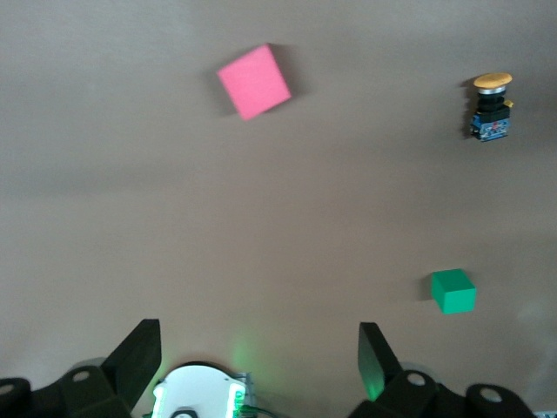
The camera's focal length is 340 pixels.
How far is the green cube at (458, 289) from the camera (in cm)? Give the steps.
Real size ≈ 6.9 cm
Endpoints: (431, 293), (476, 288)
Size in pixels = √((476 - 431)² + (293 - 288)²) = 45 px
Distance = focal length · real size / size in pixels = 340 · 6.9 / 45 = 52.1 cm
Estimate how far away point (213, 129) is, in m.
0.45
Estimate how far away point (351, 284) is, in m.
0.58
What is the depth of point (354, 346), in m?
0.66
